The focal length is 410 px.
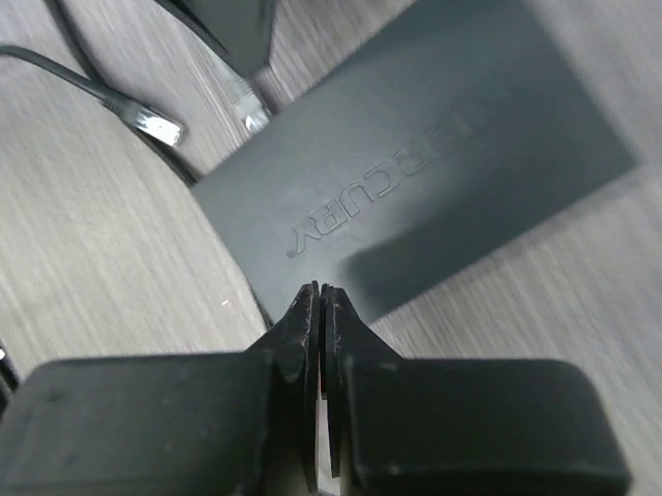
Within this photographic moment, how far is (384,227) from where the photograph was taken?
17.0cm

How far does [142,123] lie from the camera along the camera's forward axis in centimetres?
21.3

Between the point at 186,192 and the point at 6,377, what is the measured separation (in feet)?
0.659

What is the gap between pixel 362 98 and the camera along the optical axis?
16.5cm

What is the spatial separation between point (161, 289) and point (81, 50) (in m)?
0.143

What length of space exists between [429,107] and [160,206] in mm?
155

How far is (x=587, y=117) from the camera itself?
0.477 ft

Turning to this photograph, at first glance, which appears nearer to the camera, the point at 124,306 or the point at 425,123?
the point at 425,123

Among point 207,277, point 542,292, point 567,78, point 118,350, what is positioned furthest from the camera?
point 118,350

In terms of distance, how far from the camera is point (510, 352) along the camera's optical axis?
0.614 ft

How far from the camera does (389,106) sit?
16.3 cm

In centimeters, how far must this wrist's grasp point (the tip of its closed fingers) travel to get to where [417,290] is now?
4.3

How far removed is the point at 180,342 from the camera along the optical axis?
0.775ft

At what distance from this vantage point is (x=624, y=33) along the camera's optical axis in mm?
159

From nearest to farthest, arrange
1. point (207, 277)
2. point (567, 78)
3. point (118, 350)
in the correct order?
point (567, 78) → point (207, 277) → point (118, 350)

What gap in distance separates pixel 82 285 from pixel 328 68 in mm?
198

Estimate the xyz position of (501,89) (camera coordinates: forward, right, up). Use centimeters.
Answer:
(15.1, 6.3, 6.0)

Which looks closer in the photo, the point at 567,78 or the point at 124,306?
the point at 567,78

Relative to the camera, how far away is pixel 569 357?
0.181m

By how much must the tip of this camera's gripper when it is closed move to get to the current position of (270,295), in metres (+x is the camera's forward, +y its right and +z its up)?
(0.038, -0.026, -0.004)

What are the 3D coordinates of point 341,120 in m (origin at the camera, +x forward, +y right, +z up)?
(0.168, 0.004, 0.053)

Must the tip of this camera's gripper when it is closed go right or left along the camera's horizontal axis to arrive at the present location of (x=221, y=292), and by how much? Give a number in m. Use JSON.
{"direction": "left", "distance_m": 0.059}

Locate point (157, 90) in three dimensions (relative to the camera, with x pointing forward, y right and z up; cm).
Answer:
(21.8, -9.5, 8.5)

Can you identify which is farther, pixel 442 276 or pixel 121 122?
pixel 121 122

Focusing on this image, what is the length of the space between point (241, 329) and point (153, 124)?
12.0cm

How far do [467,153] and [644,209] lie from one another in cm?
8.0

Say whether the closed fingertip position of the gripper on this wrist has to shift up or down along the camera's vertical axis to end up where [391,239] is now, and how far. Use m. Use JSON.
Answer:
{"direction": "up", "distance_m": 0.021}
